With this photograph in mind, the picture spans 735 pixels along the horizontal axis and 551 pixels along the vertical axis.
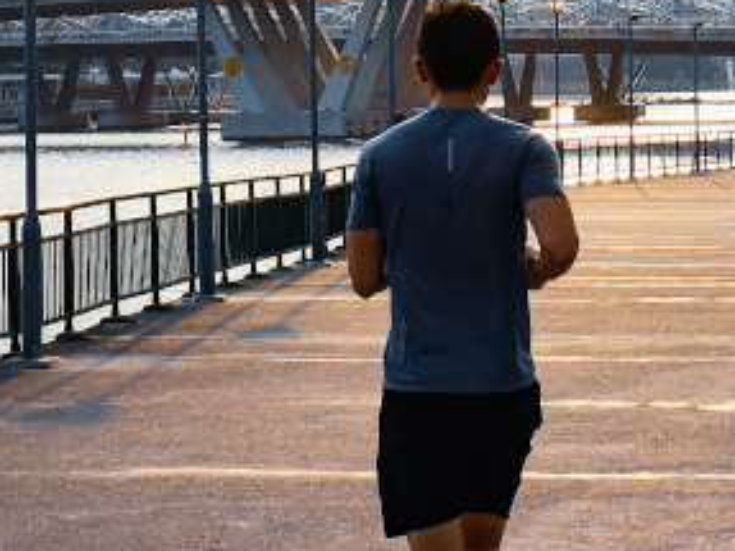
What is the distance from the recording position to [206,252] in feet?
83.3

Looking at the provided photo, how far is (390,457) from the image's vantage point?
19.9ft

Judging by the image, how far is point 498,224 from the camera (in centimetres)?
598

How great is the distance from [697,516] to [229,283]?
56.8ft

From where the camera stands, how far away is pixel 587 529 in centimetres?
1056

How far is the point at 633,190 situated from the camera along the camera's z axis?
5303 cm

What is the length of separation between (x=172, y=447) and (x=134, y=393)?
3032 millimetres

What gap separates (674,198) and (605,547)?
38991 mm

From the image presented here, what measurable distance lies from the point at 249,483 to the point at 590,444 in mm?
2185

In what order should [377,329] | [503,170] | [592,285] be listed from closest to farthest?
[503,170], [377,329], [592,285]

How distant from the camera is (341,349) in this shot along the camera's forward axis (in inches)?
758

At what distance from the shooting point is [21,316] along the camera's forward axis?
19.6 meters

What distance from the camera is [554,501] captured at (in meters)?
11.4

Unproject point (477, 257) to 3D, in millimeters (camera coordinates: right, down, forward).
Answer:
(268, -44, 5994)

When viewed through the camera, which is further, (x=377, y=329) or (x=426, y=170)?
(x=377, y=329)

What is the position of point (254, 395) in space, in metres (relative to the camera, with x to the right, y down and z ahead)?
(-0.74, 0.79, 16.09)

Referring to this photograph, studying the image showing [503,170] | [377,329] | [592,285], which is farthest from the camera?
[592,285]

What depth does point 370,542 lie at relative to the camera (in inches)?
406

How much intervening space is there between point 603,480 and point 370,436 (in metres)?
2.17

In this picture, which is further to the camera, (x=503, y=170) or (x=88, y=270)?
(x=88, y=270)

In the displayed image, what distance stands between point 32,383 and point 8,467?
4598 mm

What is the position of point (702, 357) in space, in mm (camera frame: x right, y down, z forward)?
(2459, 599, 17983)

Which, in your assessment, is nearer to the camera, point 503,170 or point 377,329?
point 503,170
